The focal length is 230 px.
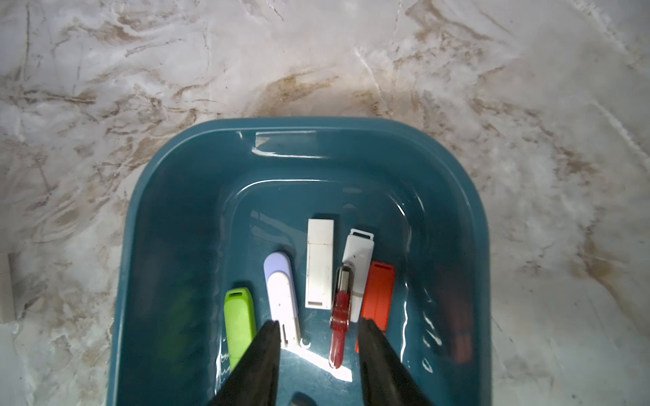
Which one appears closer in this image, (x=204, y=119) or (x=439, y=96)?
(x=439, y=96)

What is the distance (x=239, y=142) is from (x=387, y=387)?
0.114 metres

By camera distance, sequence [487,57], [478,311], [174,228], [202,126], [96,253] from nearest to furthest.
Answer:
1. [478,311]
2. [202,126]
3. [174,228]
4. [487,57]
5. [96,253]

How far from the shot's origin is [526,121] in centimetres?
15.1

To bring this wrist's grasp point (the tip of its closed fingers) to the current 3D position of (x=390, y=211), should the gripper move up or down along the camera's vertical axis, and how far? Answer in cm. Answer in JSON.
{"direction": "up", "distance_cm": 4.4}

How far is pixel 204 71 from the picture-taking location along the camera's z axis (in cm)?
18.6

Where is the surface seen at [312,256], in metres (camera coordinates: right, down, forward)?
(-0.005, 0.035, 0.155)

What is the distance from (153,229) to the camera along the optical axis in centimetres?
12.2

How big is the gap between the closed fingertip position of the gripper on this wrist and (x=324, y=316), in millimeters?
66

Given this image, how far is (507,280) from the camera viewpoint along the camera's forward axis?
0.147m

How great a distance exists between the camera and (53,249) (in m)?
0.194

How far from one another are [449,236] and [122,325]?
0.525ft

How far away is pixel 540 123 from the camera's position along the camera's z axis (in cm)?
15.0

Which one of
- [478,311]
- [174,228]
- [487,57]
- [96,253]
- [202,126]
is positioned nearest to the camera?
[478,311]

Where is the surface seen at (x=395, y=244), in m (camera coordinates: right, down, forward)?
(0.050, 0.027, 0.152)

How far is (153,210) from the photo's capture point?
0.393ft

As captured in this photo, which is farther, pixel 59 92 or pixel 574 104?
pixel 59 92

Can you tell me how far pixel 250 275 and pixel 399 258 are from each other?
0.347 ft

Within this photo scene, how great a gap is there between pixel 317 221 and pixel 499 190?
12.2 centimetres

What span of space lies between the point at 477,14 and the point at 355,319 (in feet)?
0.704

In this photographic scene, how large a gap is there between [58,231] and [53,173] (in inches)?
1.90

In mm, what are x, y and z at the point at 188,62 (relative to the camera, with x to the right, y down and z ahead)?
(-109, -107, 188)

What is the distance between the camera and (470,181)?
92 millimetres

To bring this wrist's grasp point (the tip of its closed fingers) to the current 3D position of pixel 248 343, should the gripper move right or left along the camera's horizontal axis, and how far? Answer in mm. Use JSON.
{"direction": "left", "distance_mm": 50}

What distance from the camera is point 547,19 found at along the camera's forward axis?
0.505 feet

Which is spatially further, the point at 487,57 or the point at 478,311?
the point at 487,57

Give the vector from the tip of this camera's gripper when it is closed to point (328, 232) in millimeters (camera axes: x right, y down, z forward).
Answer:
(5, -31, 59)
